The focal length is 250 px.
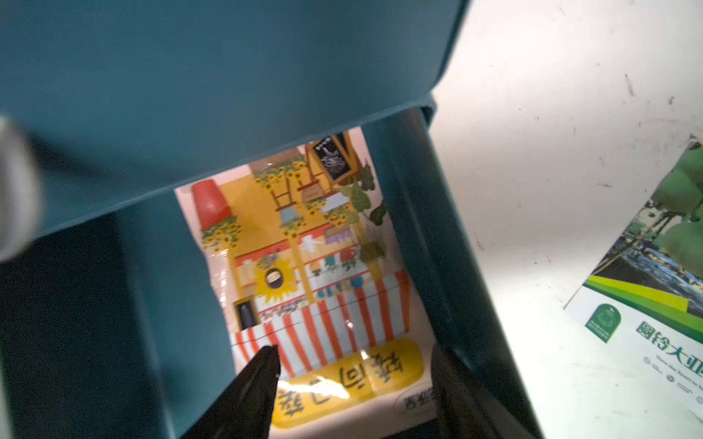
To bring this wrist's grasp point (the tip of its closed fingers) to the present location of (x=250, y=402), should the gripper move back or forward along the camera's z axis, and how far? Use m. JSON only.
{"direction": "back", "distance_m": 0.021}

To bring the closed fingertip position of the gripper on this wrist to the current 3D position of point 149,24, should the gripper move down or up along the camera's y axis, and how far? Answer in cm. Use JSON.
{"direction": "up", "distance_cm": 8.0}

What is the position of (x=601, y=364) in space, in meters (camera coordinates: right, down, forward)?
(0.188, 0.103, 0.185)

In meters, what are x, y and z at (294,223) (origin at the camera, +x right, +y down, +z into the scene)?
(-0.033, 0.003, 0.144)

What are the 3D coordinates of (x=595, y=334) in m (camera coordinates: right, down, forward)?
(0.186, 0.083, 0.188)

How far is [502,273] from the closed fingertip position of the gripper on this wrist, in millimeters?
164

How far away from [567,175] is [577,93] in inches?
2.96

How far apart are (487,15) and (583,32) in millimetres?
89

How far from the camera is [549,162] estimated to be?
0.705 ft

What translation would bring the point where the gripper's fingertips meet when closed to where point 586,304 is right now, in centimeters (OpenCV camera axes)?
(18.3, 1.3, 9.7)

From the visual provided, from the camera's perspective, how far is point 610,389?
0.595 ft

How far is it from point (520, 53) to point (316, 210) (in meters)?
0.249

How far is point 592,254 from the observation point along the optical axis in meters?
0.199

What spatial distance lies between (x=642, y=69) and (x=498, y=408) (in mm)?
322

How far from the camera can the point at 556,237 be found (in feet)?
0.668

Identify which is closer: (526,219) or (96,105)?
(96,105)

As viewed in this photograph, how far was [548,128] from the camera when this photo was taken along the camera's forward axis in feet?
0.723

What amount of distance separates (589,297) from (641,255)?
50mm

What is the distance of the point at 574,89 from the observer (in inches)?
8.83

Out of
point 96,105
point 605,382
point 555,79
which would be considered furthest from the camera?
point 555,79

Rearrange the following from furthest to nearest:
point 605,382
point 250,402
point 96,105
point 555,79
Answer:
point 555,79 → point 605,382 → point 250,402 → point 96,105

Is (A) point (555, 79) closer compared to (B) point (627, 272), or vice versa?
(B) point (627, 272)

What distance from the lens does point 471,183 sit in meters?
0.219

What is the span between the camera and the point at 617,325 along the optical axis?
0.188 metres

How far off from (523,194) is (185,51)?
245mm

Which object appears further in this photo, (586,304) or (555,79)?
(555,79)

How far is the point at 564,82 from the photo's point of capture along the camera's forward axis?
0.226 metres
